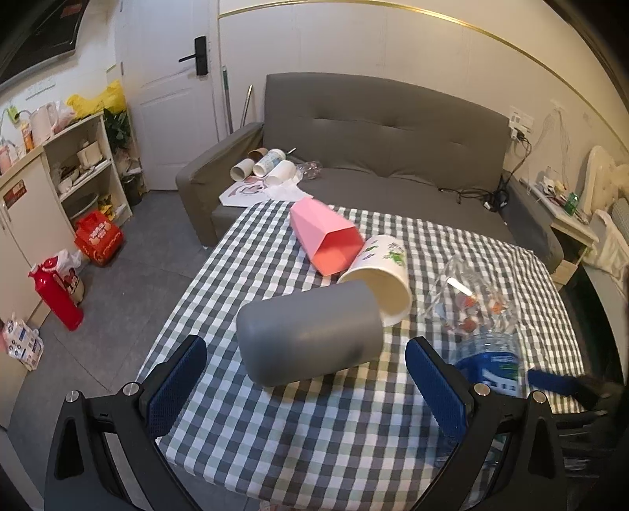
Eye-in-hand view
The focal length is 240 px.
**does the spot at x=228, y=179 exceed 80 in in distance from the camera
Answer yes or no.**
No.

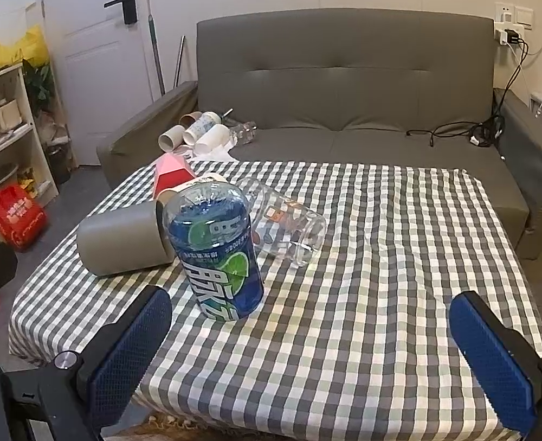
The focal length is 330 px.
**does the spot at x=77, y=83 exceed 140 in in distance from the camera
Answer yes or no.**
No.

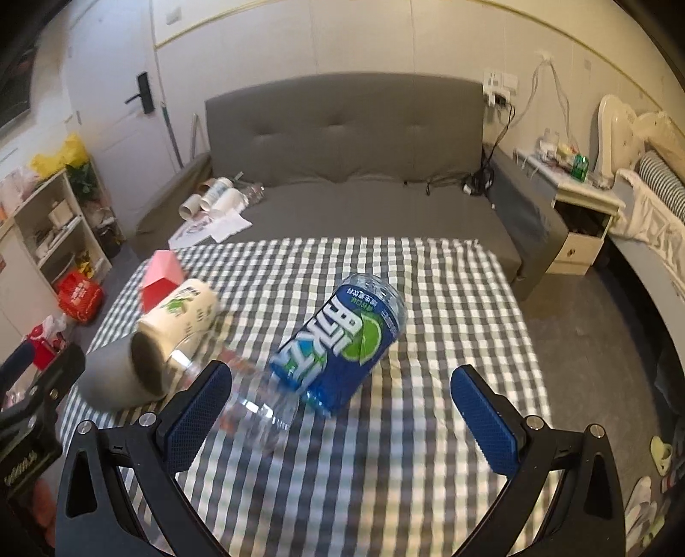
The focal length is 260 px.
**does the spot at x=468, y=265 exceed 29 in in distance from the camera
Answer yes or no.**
No.

